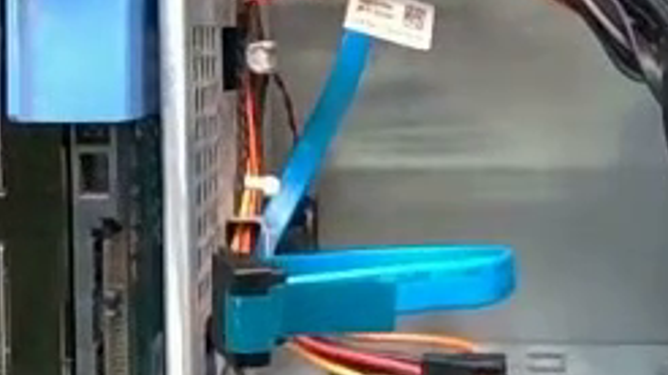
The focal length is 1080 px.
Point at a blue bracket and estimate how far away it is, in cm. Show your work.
Position in the image: (338, 292)
Endpoints: (365, 251), (371, 329)
Apparent span = sqrt((371 - 365)^2 + (329 - 251)^2) = 78 px
Physical span ≈ 1.6 cm
Depth = focal length * physical span / apparent span = 1080 * 1.6 / 78 = 22.2 cm
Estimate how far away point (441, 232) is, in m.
0.339
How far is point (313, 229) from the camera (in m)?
0.302
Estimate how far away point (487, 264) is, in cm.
21.4
